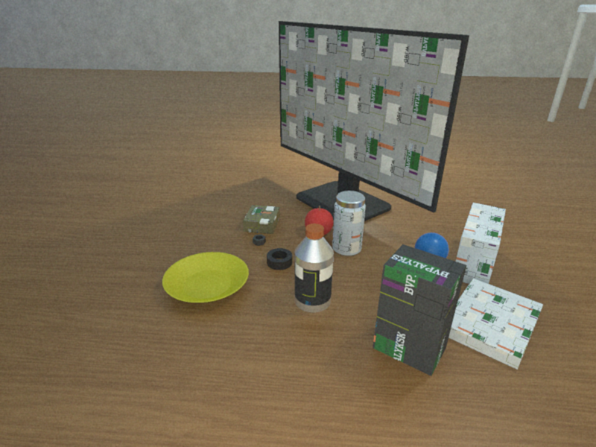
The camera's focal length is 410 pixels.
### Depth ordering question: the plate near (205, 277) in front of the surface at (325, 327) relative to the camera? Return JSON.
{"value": false}

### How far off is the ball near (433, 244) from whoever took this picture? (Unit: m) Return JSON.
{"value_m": 0.802}

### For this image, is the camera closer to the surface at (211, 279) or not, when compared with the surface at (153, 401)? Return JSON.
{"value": false}

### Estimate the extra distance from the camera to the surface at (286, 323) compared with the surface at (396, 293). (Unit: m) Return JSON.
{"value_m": 0.119}

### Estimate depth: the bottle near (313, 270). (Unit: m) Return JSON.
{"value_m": 0.670}

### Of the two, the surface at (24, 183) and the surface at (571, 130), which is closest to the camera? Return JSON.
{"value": "surface at (24, 183)"}

